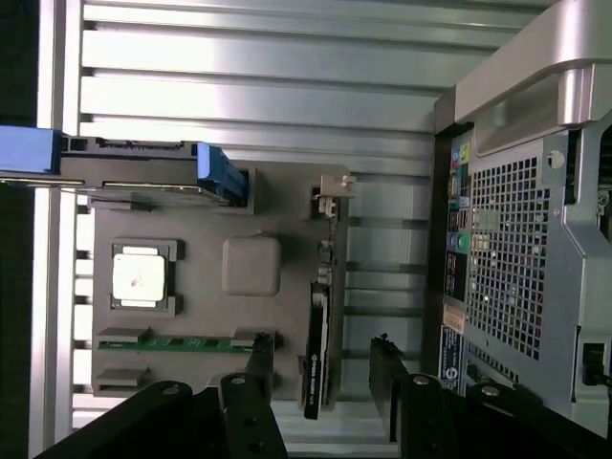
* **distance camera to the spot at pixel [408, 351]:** 34.0 centimetres
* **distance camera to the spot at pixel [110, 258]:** 31.9 centimetres
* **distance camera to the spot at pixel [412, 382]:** 10.5 centimetres
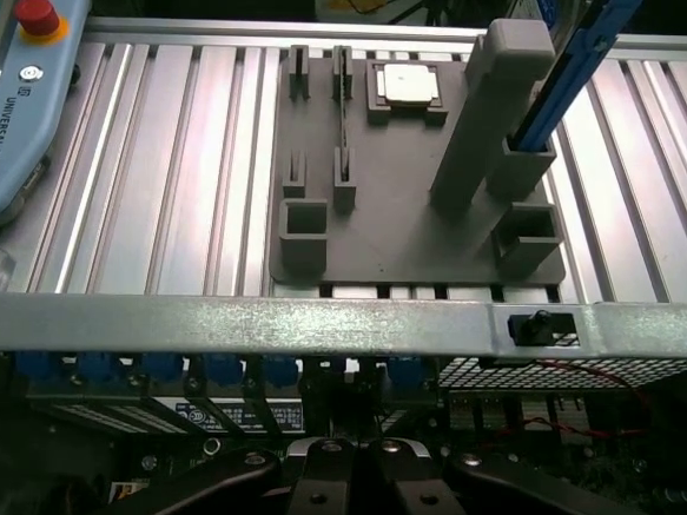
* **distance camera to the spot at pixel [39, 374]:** 15.0 centimetres
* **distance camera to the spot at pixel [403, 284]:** 32.5 centimetres
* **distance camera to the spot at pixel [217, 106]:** 39.5 centimetres
